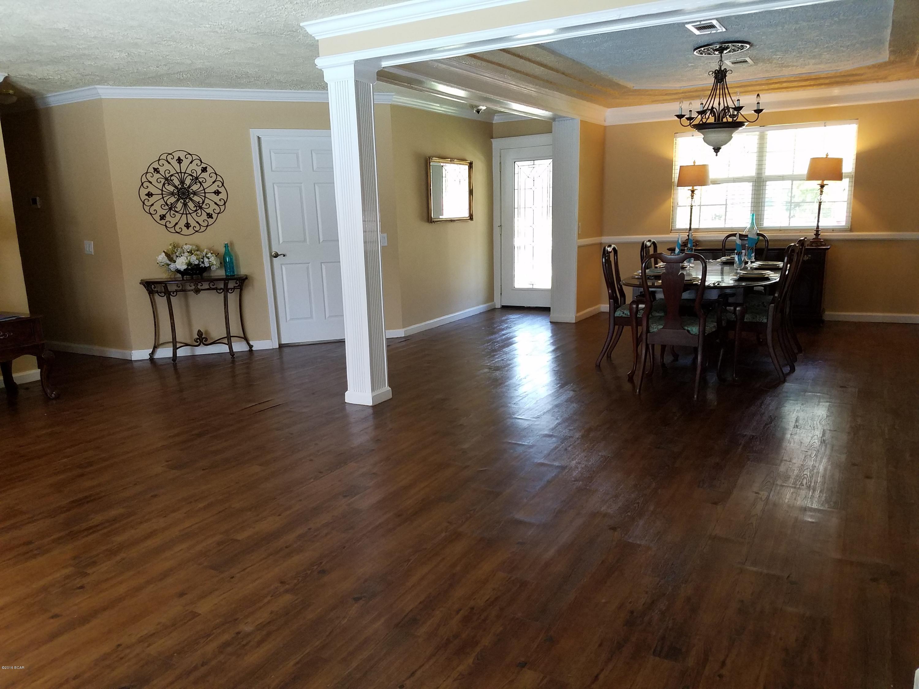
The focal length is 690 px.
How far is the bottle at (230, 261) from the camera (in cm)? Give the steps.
Edges: (226, 243), (230, 276)
True size ≈ 31.6 cm
Size in pixels = √((230 − 226)² + (276 − 243)²) = 33 px
Distance = focal length × true size ÷ size in pixels = 690 × 31.6 ÷ 33 = 660.7 cm
